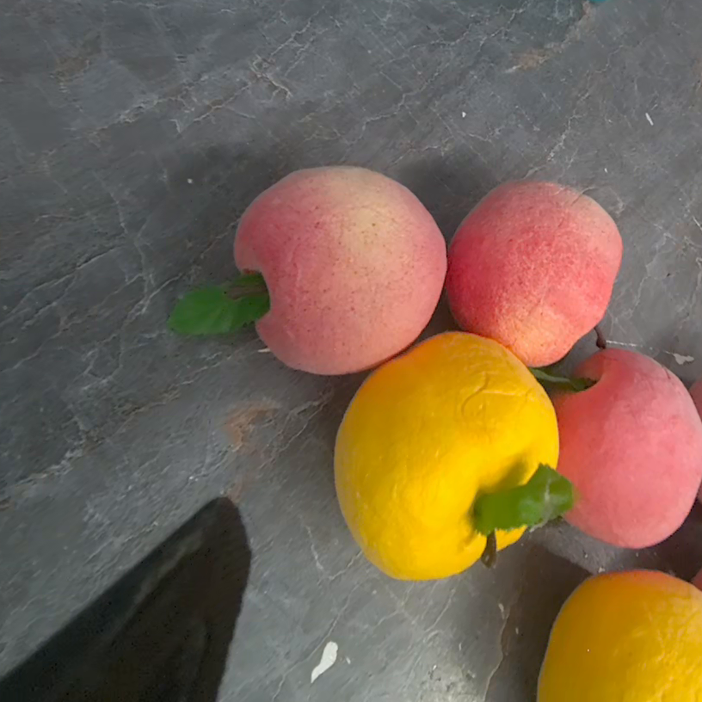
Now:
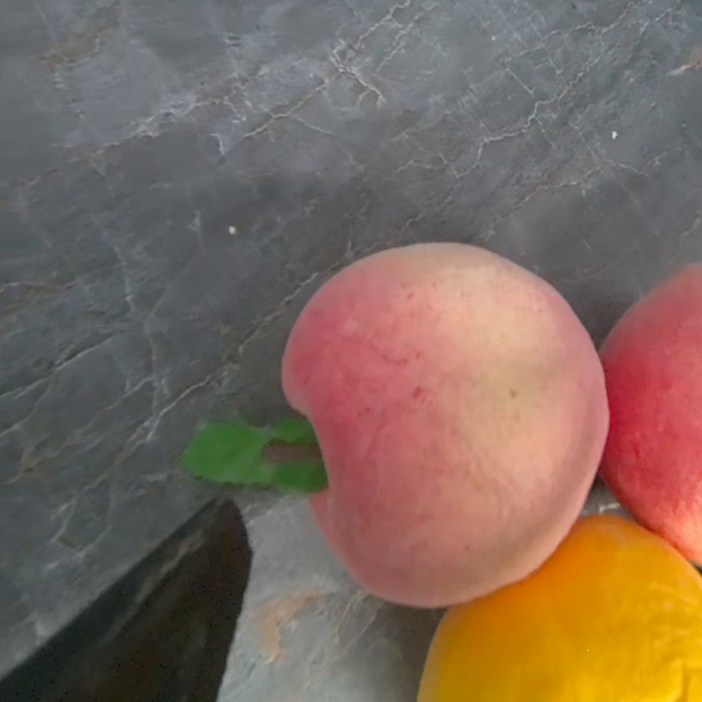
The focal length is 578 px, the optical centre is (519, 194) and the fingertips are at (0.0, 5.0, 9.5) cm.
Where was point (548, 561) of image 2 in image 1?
[412, 344]
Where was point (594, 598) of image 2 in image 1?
[437, 353]
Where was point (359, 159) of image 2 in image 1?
[275, 134]
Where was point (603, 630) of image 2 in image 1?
[441, 364]
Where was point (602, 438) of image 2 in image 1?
[443, 278]
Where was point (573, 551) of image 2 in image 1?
[427, 339]
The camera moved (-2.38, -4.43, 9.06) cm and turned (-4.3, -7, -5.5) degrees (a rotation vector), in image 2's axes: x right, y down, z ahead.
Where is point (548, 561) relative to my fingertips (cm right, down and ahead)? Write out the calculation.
Match in image 1: (412, 344)
Lens distortion: small
Without the rotation = (412, 344) rotated by (4.3, 7, 5.5) degrees = (473, 289)
Parallax in y = 289 - 561 = -272 px
Pixels from centre = 289 - 194 = 95 px
Depth = (focal length * move down - pixels from centre * move ahead) / parallax = (578 * (-4.43) - 95 * 9.06) / (-272) = (-2560.54 - 860.7) / (-272) = -3421.24 / (-272) = 12.6 cm
Right of the camera ≈ 0.6 cm
Down from the camera ≈ 7.5 cm
From the fingertips = (right, down, depth) - fingertips = (0.6, 7.5, 12.6) - (0.0, 5.0, 9.5) = (0.6, 2.5, 3.1) cm
Is that point where the fingertips would close? no
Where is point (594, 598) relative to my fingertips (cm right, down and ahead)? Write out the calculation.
Match in image 1: (437, 353)
Lens distortion: small
Without the rotation = (437, 353) rotated by (4.3, 7, 5.5) degrees = (497, 301)
Parallax in y = 301 - 598 = -297 px
Pixels from centre = 301 - 194 = 107 px
Depth = (focal length * move down - pixels from centre * move ahead) / parallax = (578 * (-4.43) - 107 * 9.06) / (-297) = (-2560.54 - 969.42) / (-297) = -3529.96 / (-297) = 11.9 cm
Right of the camera ≈ 1.6 cm
Down from the camera ≈ 7.8 cm
From the fingertips = (right, down, depth) - fingertips = (1.6, 7.8, 11.9) - (0.0, 5.0, 9.5) = (1.6, 2.8, 2.4) cm
Is that point where the fingertips would close? no
